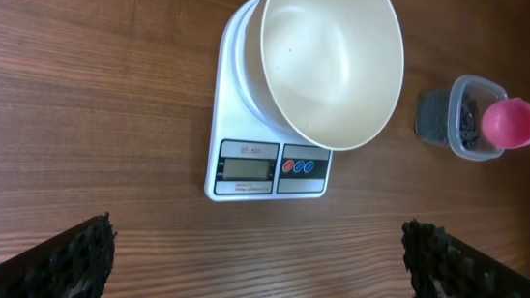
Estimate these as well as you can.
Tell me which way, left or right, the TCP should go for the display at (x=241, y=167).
Left, judging by the image.
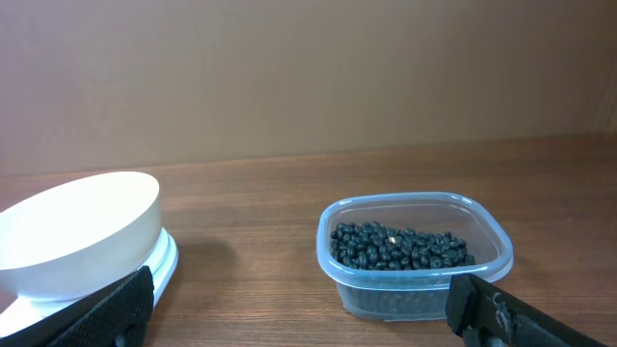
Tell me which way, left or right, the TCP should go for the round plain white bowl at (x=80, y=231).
Left, judging by the image.
